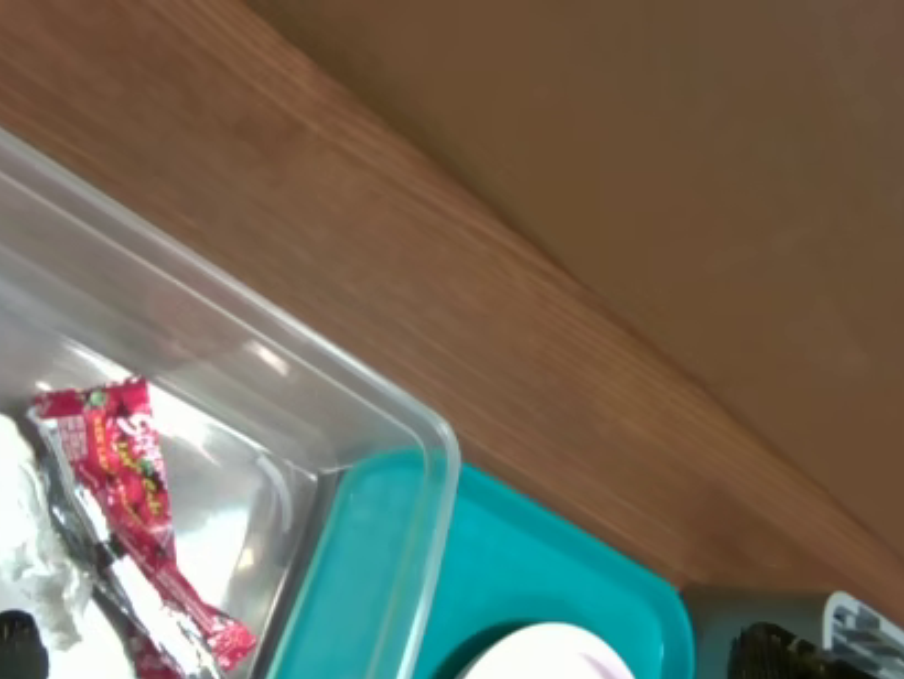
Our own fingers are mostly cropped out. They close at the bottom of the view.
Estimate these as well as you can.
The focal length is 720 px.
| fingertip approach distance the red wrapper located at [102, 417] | 18.9 cm |
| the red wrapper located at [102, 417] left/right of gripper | Left |
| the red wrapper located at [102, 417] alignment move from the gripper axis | Left: 11.8 cm / down: 6.4 cm |
